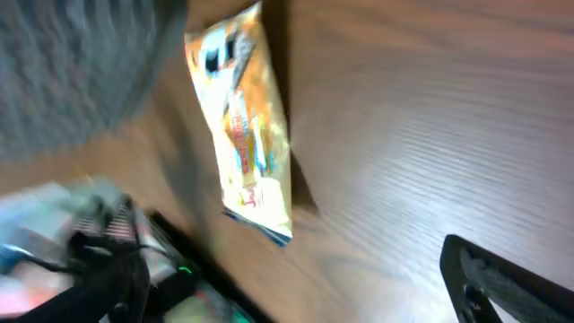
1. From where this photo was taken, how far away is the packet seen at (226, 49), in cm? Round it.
approx. 24 centimeters
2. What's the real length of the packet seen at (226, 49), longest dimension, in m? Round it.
approx. 0.20 meters
